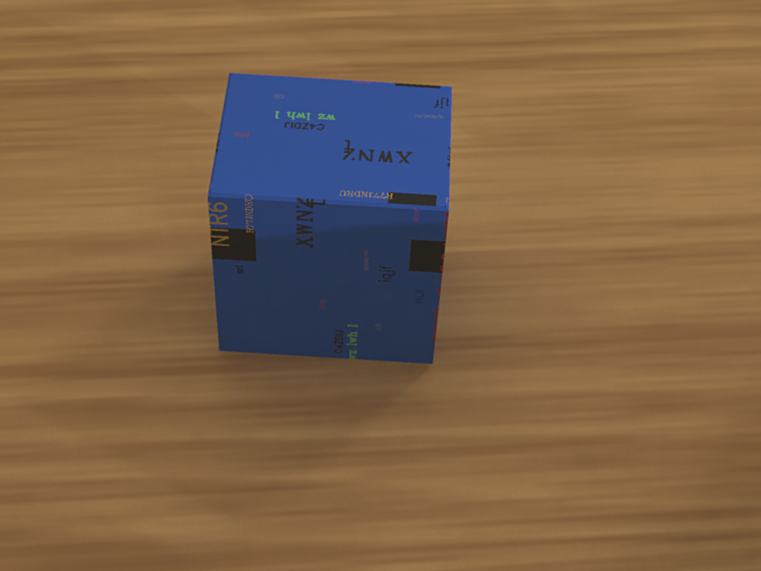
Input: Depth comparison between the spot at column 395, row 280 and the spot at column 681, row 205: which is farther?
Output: the spot at column 681, row 205
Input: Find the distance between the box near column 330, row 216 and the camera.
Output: roughly 38.2 centimeters
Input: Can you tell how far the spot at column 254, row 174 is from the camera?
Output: roughly 38.4 centimeters
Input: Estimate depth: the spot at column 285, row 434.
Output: roughly 41.1 centimeters
